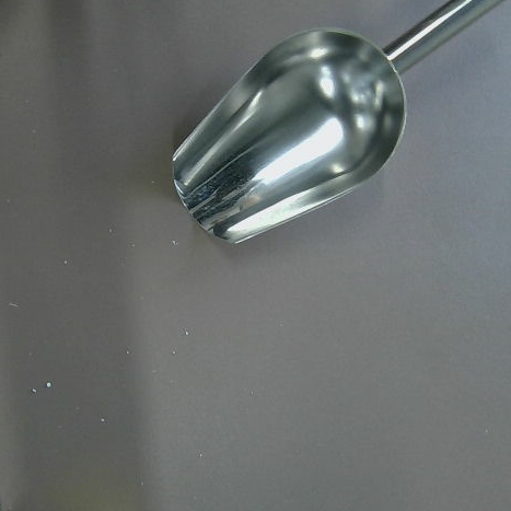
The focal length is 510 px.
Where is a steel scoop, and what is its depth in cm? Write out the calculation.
Location: (293, 135)
Edge pixels: (291, 36), (397, 142)
Size in the image = sqrt((397 - 291)^2 + (142 - 36)^2) = 150 px
Real size ≈ 9.0 cm
Distance = focal length * real size / size in the image = 510 * 9.0 / 150 = 30.6 cm
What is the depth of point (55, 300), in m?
0.348
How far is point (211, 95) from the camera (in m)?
0.338
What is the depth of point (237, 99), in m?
0.308
